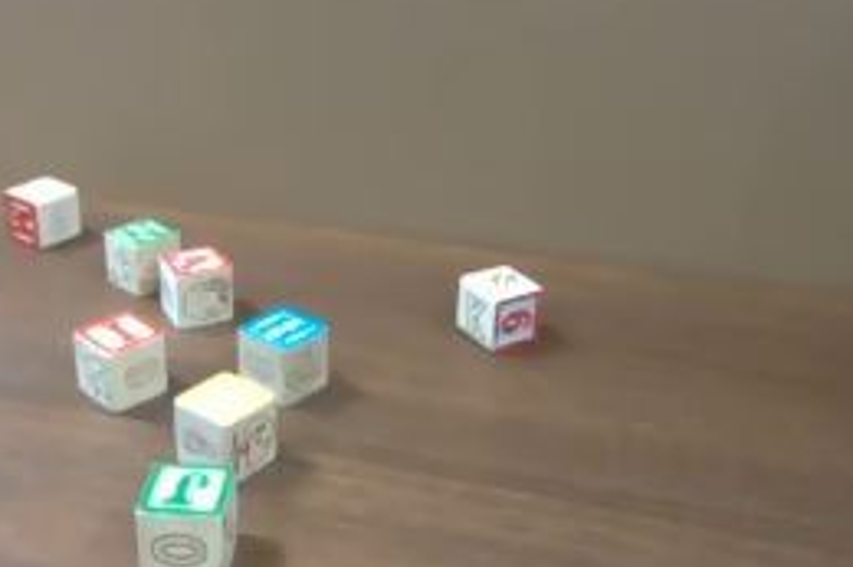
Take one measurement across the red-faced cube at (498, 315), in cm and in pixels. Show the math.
True size ≈ 4.0 cm
Endpoints: (498, 267), (498, 349)
Apparent size = 349 − 267 = 82 px
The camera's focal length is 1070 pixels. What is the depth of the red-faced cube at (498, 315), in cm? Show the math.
Distance from the camera = focal length × true size / apparent size = 1070 × 4.0 / 82 = 52.2 cm
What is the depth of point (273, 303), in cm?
56.2
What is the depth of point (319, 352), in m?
0.474
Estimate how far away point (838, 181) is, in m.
0.575
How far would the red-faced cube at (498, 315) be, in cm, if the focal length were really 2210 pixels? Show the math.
Distance from the camera = focal length × true size / apparent size = 2210 × 4.0 / 82 = 107.8 cm
